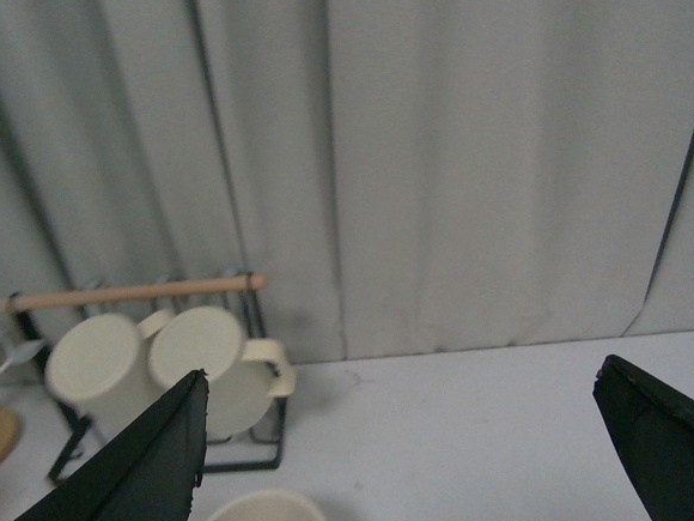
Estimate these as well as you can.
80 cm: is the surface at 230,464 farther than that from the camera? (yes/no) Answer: no
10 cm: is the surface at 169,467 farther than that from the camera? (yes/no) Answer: no
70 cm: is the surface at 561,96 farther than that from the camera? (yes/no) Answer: no
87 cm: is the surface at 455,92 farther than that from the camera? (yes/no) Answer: no
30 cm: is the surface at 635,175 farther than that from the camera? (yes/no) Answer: yes
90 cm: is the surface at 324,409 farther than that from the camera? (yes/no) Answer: no
